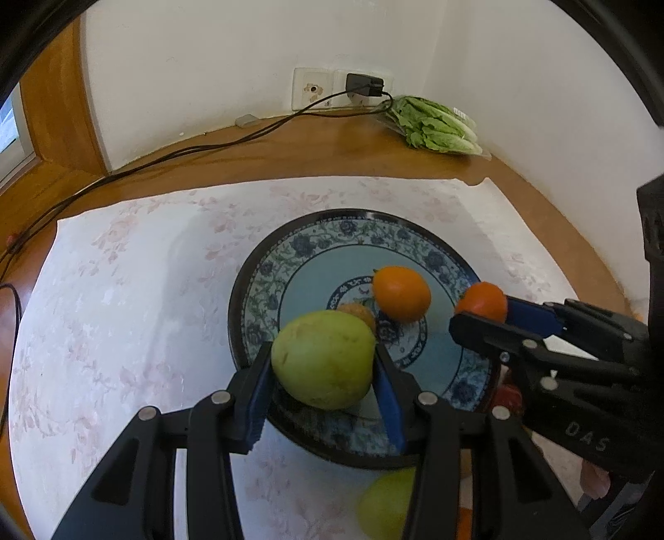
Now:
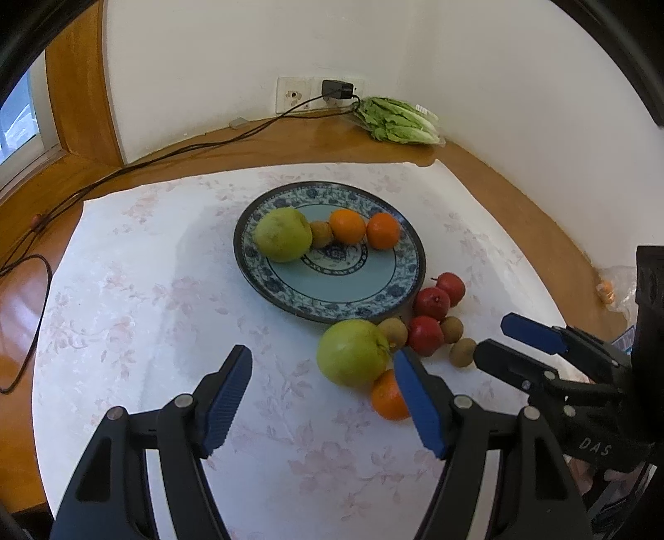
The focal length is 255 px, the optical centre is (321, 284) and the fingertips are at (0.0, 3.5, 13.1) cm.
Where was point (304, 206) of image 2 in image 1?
[337, 248]
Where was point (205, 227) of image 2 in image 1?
[192, 277]
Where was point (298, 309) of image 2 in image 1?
[330, 442]
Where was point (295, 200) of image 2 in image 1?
[324, 239]
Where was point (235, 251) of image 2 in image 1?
[231, 330]
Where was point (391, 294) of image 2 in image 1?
[457, 397]
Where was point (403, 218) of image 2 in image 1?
[465, 263]
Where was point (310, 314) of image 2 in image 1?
[349, 451]
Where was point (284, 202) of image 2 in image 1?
[307, 242]
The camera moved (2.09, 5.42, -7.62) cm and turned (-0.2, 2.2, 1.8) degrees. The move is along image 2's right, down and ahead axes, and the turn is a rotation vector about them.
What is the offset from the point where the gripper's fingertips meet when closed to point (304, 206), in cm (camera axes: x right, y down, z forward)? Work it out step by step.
Match in image 1: (337, 248)
Lens distortion: small
With the camera's turn undone = (337, 248) rotated by (0.2, -2.2, -1.8) degrees = (326, 247)
Disparity in y = 247 - 206 = 41 px
Pixels from centre = 247 - 284 = -37 px
Depth = (focal length * move down - pixels from centre * move ahead) / disparity = (255 * 5.42 - (-37) * (-7.62)) / 41 = (1382.1 - 281.94) / 41 = 1100.16 / 41 = 26.8 cm
Right of the camera ~ -1.8 cm
Down from the camera ~ -8.5 cm
From the fingertips = (right, down, depth) - fingertips = (-1.8, -8.5, 26.8) - (0.0, 3.5, 13.1) = (-1.8, -12.0, 13.7) cm
Would closing now pinch that exact spot? no
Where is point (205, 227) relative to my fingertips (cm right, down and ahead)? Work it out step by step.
Match in image 1: (192, 277)
Lens distortion: too large to triangulate
Depth ~ 23.1 cm
Right of the camera ~ -11.5 cm
Down from the camera ~ -5.7 cm
From the fingertips = (right, down, depth) - fingertips = (-11.5, -5.7, 23.1) - (0.0, 3.5, 13.1) = (-11.5, -9.2, 10.0) cm
Would closing now pinch that exact spot? no
